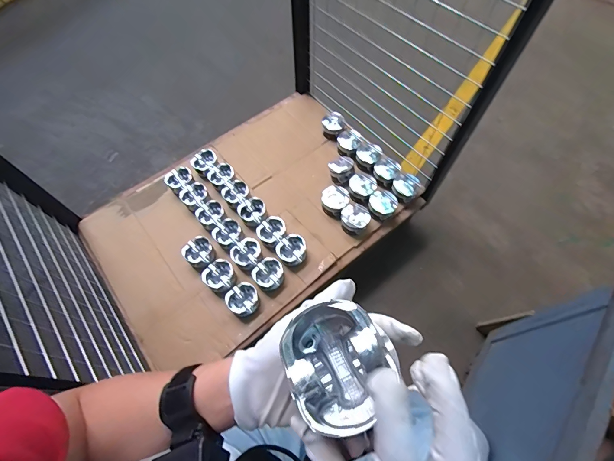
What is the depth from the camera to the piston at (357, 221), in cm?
103.9
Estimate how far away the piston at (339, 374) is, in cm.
24.2
